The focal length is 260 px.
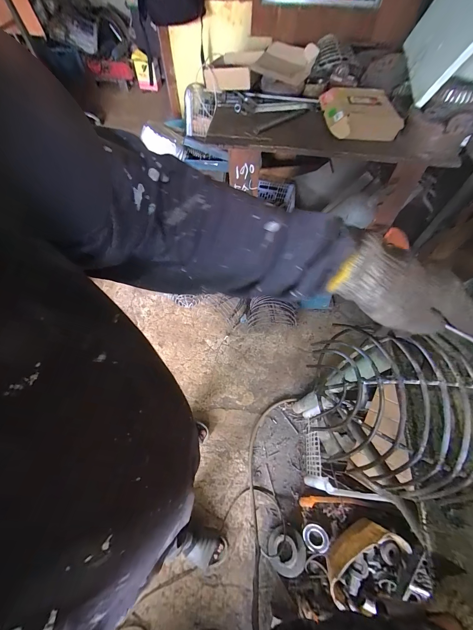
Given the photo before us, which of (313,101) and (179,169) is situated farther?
(313,101)

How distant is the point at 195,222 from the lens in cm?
24.2

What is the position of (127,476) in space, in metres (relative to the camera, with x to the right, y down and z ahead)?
(-0.094, 0.138, 0.221)

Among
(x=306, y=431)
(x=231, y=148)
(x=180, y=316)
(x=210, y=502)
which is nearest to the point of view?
(x=231, y=148)

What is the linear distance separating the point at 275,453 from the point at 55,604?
1.062 metres

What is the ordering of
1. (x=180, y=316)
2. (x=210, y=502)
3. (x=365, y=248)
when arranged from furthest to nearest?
(x=180, y=316), (x=210, y=502), (x=365, y=248)

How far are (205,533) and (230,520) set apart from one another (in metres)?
0.104

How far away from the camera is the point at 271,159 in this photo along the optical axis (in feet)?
6.031

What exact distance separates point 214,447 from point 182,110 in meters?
2.001

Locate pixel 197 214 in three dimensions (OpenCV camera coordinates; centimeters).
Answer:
(-3.7, -9.5, 24.2)

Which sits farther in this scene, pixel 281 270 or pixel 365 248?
pixel 281 270

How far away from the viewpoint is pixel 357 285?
0.242 meters

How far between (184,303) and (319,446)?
0.965m

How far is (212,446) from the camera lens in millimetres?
1138

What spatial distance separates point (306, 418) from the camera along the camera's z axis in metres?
1.173

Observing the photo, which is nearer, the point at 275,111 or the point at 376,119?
the point at 376,119

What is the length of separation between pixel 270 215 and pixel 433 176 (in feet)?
4.746

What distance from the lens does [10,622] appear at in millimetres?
166

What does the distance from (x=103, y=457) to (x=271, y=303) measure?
3.841 feet

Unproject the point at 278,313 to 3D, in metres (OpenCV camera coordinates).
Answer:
(0.221, -0.006, 1.342)

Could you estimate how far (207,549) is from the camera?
0.927 m

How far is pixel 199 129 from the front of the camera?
4.645 feet

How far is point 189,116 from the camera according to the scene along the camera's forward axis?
4.645 ft
